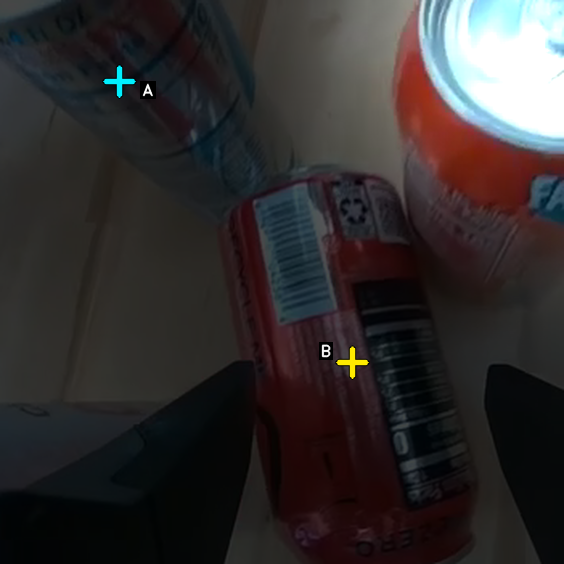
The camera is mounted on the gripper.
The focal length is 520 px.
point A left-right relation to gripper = Left
